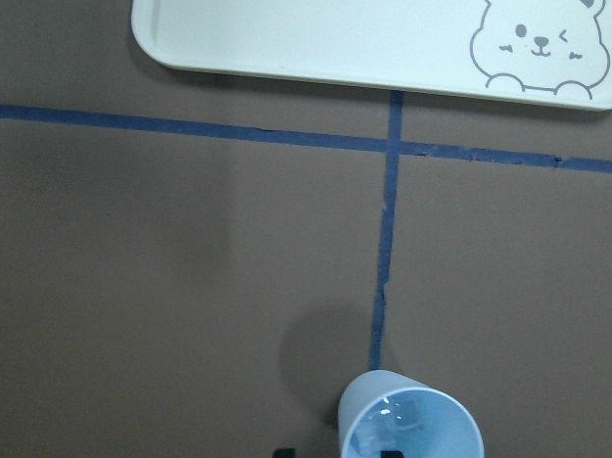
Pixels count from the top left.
I need to know: is point (177, 315) over 10 centimeters from the camera?
a. Yes
b. No
a
Find the depth of point (59, 403).
a. 172 centimeters
b. 54 centimeters
c. 97 centimeters
d. 31 centimeters
d
distance from camera to point (13, 176)?
a. 67 centimeters
b. 31 centimeters
b
please estimate depth for point (183, 395)
a. 119 centimeters
b. 61 centimeters
c. 31 centimeters
c
What depth does the camera see point (144, 13) at?
a. 88 centimeters
b. 20 centimeters
c. 53 centimeters
d. 32 centimeters
d
How far back from the lens is point (102, 247)?
a. 53 centimeters
b. 31 centimeters
b
Estimate how far from the lens point (523, 206) is.
a. 9 centimeters
b. 34 centimeters
c. 22 centimeters
d. 14 centimeters
b
